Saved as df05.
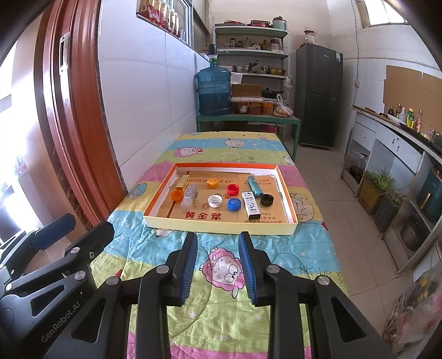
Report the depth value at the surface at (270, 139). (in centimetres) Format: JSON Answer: {"answer_cm": 76.2}
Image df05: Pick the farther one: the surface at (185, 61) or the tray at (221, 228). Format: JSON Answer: {"answer": "surface at (185, 61)"}
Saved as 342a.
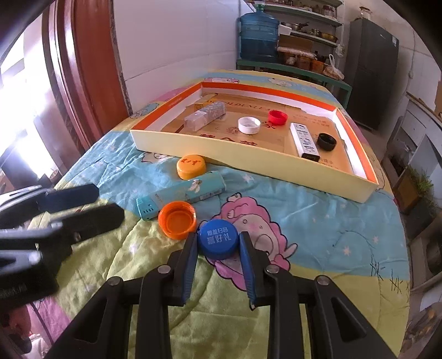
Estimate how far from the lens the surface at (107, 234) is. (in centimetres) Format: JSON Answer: {"answer_cm": 13.0}
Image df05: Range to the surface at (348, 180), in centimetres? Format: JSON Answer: {"answer_cm": 130.1}
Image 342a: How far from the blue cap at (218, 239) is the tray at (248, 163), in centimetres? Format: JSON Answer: {"answer_cm": 8.5}
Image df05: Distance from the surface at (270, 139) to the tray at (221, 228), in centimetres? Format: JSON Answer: {"answer_cm": 61.0}
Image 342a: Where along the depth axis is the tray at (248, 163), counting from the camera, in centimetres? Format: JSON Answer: {"answer_cm": 16.6}
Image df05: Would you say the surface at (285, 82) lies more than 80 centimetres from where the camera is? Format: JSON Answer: {"answer": true}
